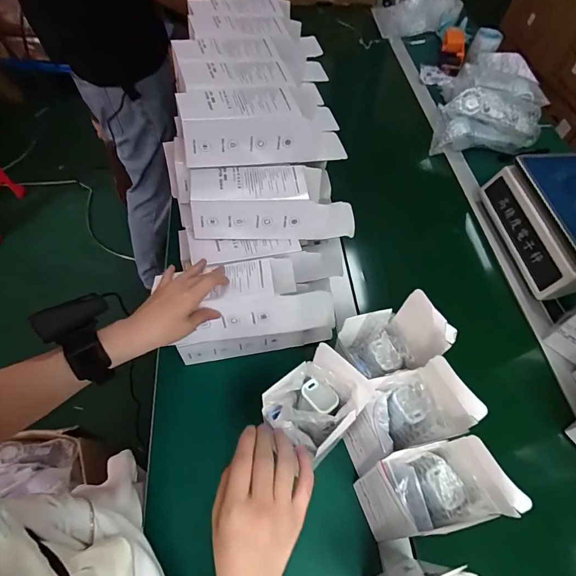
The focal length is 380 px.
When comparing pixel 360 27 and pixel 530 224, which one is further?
pixel 360 27

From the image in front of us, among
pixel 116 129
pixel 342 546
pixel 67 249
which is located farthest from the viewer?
pixel 67 249

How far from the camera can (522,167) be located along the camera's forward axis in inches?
28.73

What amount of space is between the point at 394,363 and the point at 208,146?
368 millimetres

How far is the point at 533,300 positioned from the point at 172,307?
64.1 cm

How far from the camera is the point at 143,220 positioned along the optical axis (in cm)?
126.0

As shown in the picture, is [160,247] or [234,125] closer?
[234,125]

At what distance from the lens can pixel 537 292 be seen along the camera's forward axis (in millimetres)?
669

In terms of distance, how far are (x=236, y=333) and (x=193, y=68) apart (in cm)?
39.0

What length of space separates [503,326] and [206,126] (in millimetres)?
794

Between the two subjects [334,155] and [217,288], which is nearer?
[217,288]

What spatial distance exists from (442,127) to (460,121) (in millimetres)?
47

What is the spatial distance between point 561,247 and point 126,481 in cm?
77.1

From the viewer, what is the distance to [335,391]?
0.398 m

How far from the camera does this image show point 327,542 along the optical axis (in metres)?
0.482

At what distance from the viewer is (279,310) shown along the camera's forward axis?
0.500 meters

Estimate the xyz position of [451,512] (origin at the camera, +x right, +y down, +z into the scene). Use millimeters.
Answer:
(159, 219, 365)

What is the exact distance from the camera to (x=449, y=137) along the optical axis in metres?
0.871

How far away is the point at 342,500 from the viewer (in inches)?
19.63

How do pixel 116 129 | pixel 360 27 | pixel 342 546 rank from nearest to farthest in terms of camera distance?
pixel 342 546 < pixel 116 129 < pixel 360 27

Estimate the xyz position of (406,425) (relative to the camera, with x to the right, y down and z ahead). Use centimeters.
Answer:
(13.0, 15.1, 41.2)

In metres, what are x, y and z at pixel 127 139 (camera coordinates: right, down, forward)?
(-0.437, -0.406, 1.039)

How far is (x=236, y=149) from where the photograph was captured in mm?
525
